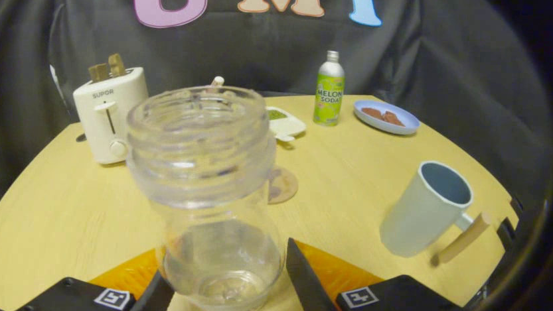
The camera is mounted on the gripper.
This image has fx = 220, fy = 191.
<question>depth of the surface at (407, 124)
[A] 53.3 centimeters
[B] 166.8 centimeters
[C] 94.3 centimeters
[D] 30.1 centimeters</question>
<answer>A</answer>
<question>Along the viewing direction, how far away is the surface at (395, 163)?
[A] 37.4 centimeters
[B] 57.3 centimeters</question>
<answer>A</answer>
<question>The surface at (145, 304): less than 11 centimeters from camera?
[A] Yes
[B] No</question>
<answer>A</answer>
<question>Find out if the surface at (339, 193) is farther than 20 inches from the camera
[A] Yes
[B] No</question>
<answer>B</answer>
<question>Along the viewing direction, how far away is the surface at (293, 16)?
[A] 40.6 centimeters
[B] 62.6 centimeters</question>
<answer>B</answer>
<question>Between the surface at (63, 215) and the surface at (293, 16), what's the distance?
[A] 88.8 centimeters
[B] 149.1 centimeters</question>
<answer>A</answer>
